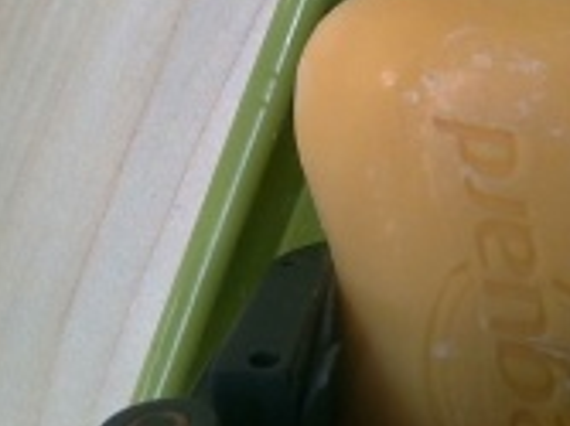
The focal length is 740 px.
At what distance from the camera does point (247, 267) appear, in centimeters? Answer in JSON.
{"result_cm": 11.9}
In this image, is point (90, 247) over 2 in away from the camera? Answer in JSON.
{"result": true}
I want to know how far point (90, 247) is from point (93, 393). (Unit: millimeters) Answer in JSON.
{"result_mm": 30}
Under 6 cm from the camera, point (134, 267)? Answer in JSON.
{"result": false}
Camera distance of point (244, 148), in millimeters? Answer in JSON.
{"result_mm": 115}
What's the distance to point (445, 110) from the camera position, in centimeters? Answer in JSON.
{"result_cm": 7.7}
